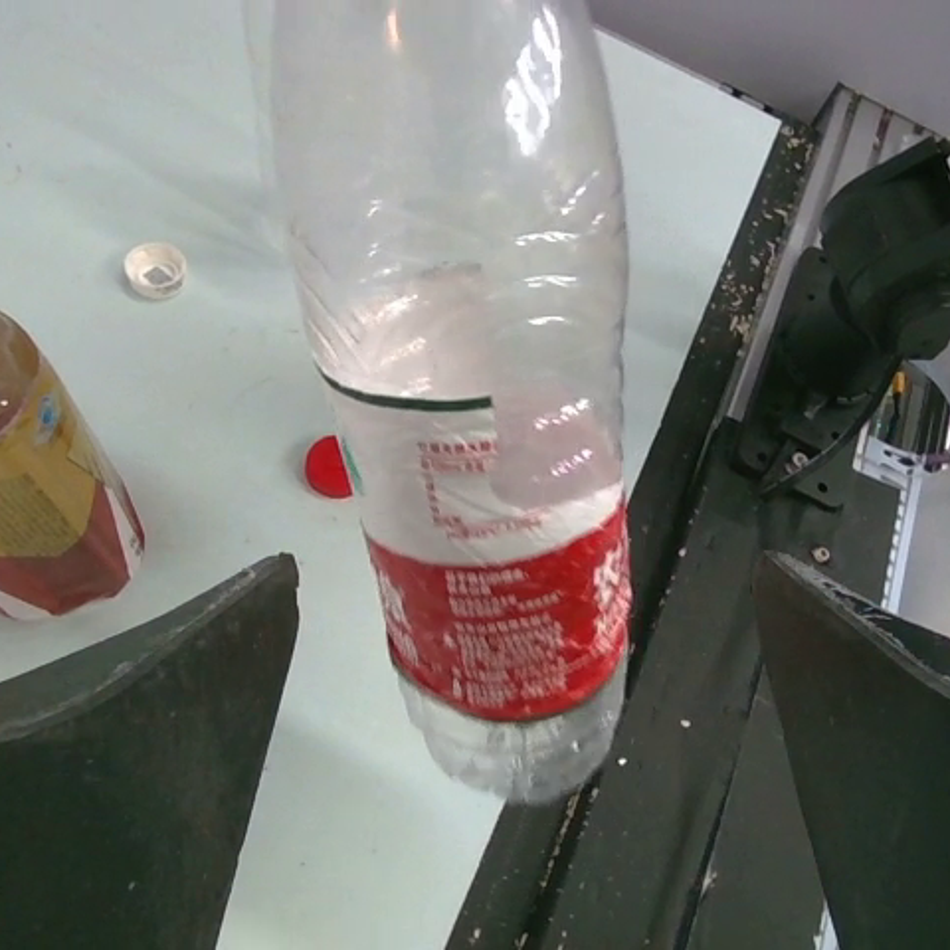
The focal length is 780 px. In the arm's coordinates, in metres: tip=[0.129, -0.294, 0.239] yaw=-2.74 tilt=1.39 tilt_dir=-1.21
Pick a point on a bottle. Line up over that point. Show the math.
Bottle: at (446, 159)
Spot straight below the gripper: (520, 581)
Offset right in the image: about -0.024 m
Offset up in the image: about 0.046 m
Image right, in the arm's axes = (cos(yaw), sin(yaw)) = (cos(-2.74), sin(-2.74)) = (-0.920, -0.391)
Image up, in the arm's axes = (-sin(yaw), cos(yaw)) = (0.391, -0.920)
Move = offset right * image right + offset up * image up = -0.024 * (-0.920, -0.391) + 0.046 * (0.391, -0.920) = (0.040, -0.033) m
Goal = tip + move = (0.129, -0.294) + (0.040, -0.033) = (0.169, -0.327) m
Distance to move = sqrt(0.040^2 + (-0.033)^2) = 0.052 m
Lined up already (within 0.02 m)? 0.052 >= 0.02, so no
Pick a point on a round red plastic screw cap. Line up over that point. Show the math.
Round red plastic screw cap: at (327, 479)
Spot straight below the gripper: (520, 581)
Offset right in the image: about -0.057 m
Offset up in the image: about 0.133 m
Image right, in the arm's axes = (cos(yaw), sin(yaw)) = (cos(-2.74), sin(-2.74)) = (-0.920, -0.391)
Image up, in the arm's axes = (-sin(yaw), cos(yaw)) = (0.391, -0.920)
Move = offset right * image right + offset up * image up = -0.057 * (-0.920, -0.391) + 0.133 * (0.391, -0.920) = (0.104, -0.100) m
Goal = tip + move = (0.129, -0.294) + (0.104, -0.100) = (0.233, -0.394) m
Distance to move = sqrt(0.104^2 + (-0.100)^2) = 0.144 m
Lined up already (within 0.02 m)? 0.144 >= 0.02, so no
